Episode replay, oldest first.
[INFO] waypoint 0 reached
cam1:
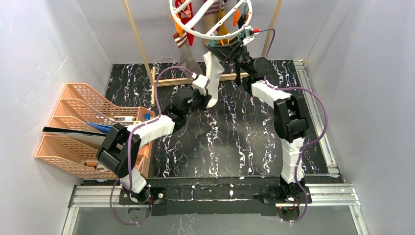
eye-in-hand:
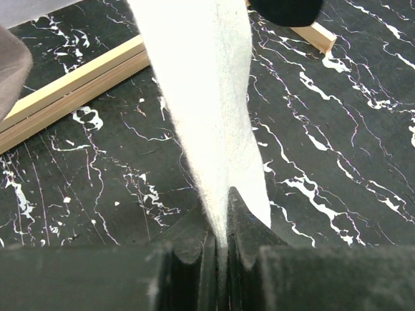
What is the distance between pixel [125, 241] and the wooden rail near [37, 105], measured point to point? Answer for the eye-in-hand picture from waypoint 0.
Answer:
6 inches
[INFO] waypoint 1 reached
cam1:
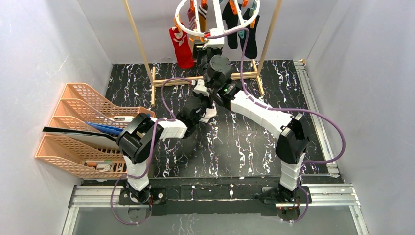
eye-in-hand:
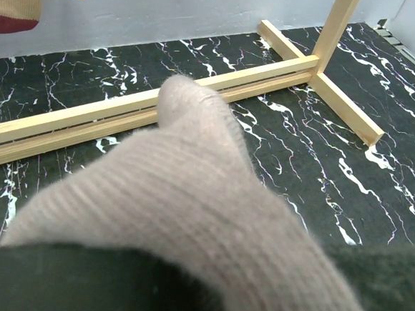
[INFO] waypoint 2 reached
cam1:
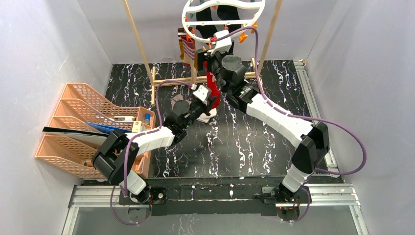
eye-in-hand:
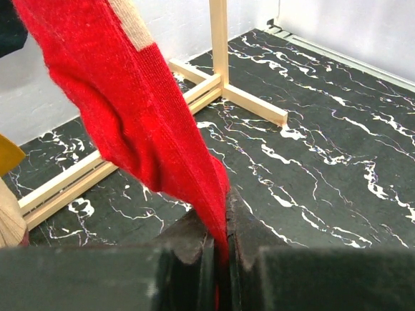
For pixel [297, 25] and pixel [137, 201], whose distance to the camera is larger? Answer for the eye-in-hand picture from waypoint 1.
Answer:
Pixel [297, 25]
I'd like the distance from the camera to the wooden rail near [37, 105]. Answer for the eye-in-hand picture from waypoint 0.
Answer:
12 inches
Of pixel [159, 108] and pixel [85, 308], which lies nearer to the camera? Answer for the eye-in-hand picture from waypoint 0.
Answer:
Pixel [85, 308]
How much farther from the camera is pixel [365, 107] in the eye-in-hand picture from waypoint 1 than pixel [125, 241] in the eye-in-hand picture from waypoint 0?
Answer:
5 inches
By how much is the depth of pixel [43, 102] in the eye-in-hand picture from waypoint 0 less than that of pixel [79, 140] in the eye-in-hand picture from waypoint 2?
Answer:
7 inches
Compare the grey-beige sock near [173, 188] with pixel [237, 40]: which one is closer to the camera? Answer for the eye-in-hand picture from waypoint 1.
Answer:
The grey-beige sock near [173, 188]
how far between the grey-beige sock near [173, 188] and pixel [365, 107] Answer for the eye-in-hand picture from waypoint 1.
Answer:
18 inches
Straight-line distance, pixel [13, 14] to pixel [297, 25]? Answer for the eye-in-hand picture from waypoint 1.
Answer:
18 inches
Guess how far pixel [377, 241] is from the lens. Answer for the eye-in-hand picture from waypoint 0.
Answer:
12 inches
